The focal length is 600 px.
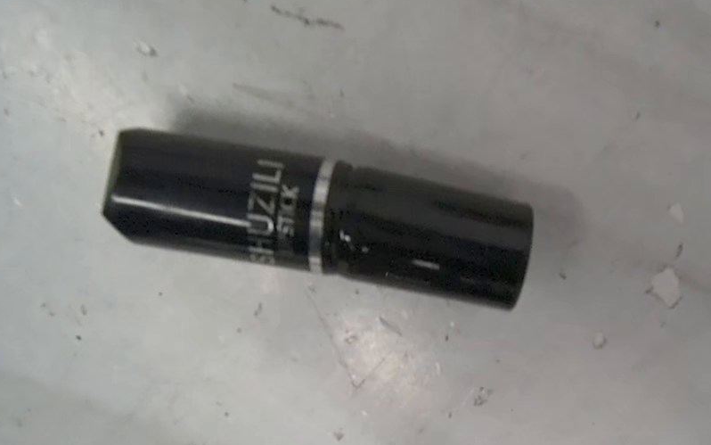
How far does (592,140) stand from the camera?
0.116 metres

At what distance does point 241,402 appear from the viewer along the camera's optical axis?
0.143 metres

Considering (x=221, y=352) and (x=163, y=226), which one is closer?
(x=163, y=226)

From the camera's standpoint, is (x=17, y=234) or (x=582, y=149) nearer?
(x=582, y=149)

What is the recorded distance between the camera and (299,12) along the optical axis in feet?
0.389

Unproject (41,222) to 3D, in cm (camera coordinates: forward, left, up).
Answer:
(13.7, 6.2, -0.1)

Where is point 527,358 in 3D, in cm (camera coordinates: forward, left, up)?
(13.1, -4.0, -2.9)

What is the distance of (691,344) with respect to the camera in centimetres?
12.4

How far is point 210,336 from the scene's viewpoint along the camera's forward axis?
14.0 cm

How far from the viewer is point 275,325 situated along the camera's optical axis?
137 mm

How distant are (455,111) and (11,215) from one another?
3.65 inches

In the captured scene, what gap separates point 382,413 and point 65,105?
0.286ft

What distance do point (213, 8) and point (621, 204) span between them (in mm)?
87

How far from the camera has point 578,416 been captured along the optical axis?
133 millimetres

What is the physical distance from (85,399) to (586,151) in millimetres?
124

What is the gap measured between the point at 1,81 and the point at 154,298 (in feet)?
0.153

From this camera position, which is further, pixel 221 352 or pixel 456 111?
pixel 221 352

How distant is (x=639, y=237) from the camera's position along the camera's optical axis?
120 millimetres

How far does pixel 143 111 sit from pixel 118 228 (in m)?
0.024

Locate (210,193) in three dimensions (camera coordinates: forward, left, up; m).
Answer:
(0.113, 0.024, 0.004)

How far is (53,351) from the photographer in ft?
0.478
